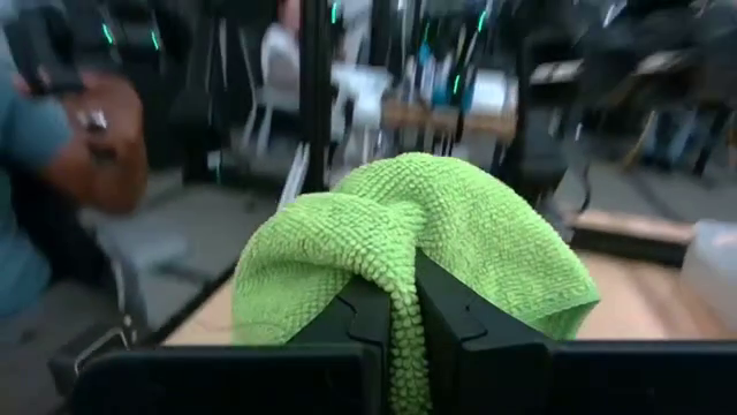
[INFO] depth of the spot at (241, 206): 719 millimeters.
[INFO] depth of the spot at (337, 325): 63 millimeters.
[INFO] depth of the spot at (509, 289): 113 millimeters.
